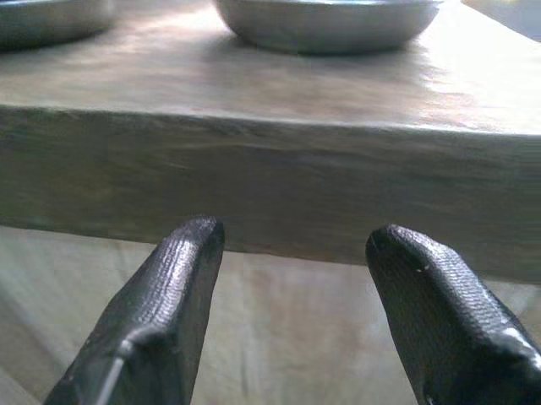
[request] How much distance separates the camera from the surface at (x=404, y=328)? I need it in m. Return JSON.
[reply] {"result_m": 0.079}
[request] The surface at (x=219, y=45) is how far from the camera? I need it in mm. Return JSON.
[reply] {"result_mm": 221}
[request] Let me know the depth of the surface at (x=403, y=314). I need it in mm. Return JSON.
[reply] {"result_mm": 80}
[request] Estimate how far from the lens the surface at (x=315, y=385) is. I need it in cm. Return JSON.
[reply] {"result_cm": 32.6}
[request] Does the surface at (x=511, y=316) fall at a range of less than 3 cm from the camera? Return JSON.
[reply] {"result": false}
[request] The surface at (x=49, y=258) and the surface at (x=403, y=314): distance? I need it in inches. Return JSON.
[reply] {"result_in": 10.4}
